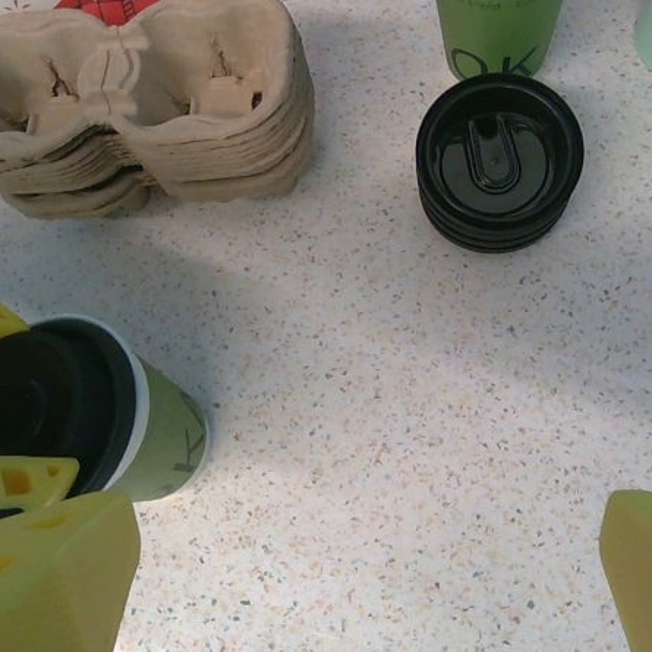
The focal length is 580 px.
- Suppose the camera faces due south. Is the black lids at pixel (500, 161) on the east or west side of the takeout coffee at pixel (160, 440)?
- west
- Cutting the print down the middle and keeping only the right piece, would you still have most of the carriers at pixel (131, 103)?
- no
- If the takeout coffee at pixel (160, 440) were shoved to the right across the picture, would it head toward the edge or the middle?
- the middle
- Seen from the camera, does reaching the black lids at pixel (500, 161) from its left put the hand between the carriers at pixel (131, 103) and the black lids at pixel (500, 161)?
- yes
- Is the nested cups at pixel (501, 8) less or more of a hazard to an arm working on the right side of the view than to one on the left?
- more
